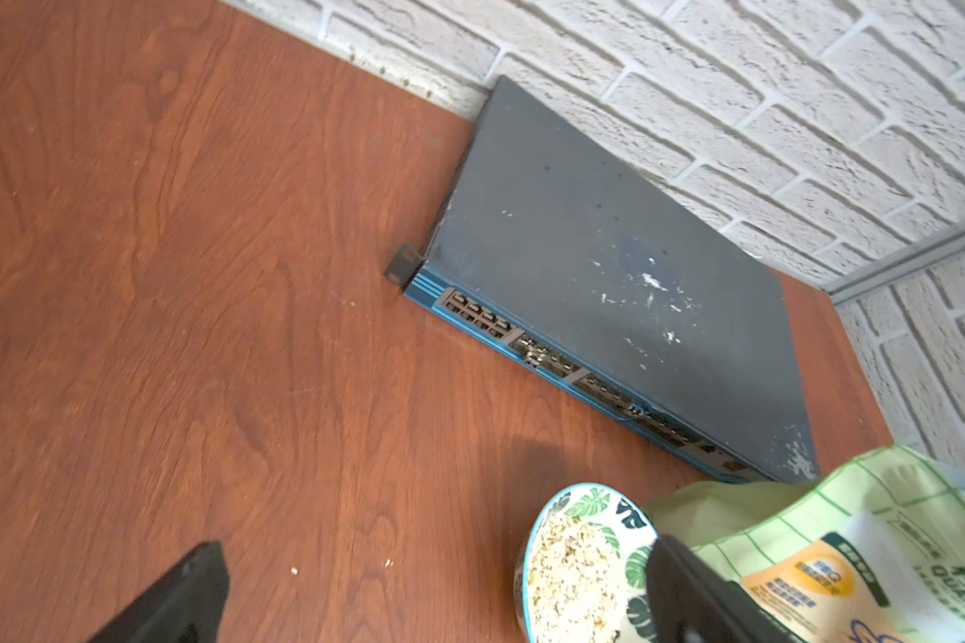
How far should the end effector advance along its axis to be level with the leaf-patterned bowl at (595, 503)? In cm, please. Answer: 14.8 cm
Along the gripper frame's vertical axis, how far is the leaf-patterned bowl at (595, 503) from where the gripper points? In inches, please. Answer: Down 6.3 in
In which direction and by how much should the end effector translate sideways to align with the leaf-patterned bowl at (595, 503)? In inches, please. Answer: Right 4.2 in
